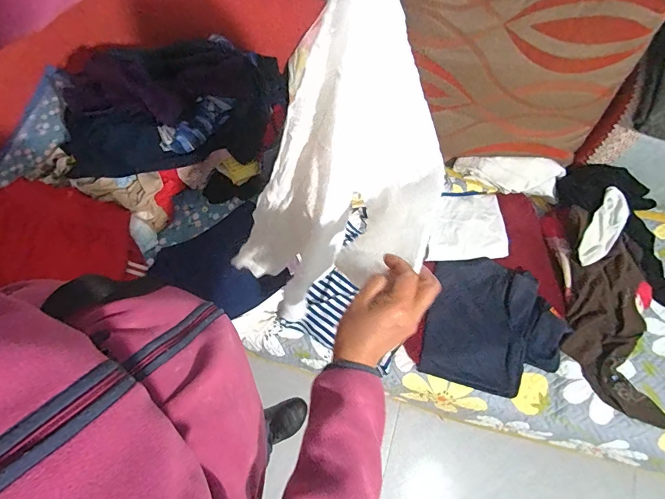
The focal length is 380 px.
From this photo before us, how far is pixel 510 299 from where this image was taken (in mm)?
996

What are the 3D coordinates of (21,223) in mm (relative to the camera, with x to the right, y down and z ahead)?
(-755, -62, 929)

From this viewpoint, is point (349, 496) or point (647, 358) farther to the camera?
point (647, 358)

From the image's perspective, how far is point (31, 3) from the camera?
0.244 m

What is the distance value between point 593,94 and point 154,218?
3.771ft

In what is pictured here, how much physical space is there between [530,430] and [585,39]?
94.8 centimetres

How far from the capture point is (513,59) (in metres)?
0.953

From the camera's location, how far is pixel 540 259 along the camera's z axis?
3.292 feet

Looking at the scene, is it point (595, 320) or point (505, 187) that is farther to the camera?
point (505, 187)

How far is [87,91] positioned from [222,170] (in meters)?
0.375

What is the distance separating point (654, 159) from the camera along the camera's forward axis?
3.174 feet

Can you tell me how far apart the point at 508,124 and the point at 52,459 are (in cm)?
113.4

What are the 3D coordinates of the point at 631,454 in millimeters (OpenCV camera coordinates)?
(716, 491, 915)

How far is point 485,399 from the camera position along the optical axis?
92.5 centimetres

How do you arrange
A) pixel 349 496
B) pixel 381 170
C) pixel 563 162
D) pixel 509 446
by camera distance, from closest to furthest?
pixel 349 496
pixel 381 170
pixel 563 162
pixel 509 446

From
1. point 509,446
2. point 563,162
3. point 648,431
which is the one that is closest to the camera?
point 648,431

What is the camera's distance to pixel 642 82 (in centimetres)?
89.2

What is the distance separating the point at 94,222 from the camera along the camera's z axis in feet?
3.118

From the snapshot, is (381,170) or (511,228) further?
(511,228)

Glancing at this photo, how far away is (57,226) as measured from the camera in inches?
36.88

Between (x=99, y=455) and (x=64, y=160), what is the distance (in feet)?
3.508

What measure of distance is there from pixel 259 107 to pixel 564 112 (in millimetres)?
780

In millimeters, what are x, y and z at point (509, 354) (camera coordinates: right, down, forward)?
(441, 261, 949)
